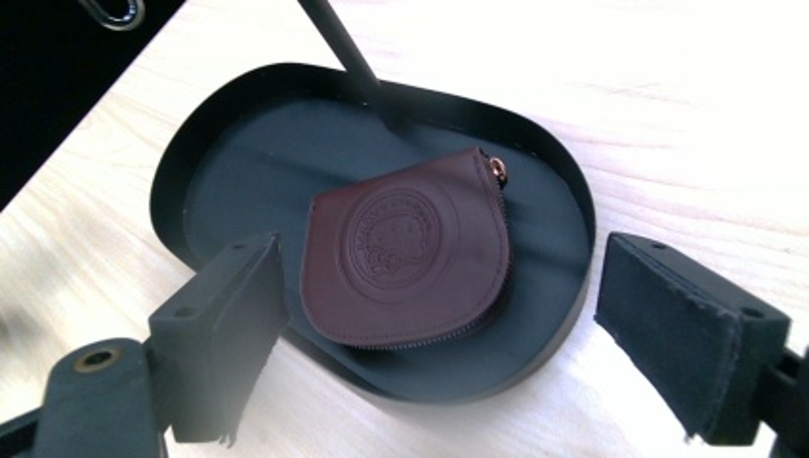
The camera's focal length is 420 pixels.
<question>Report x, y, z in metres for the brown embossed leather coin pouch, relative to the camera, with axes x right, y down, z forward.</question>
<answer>[0.002, 0.010, 0.190]</answer>
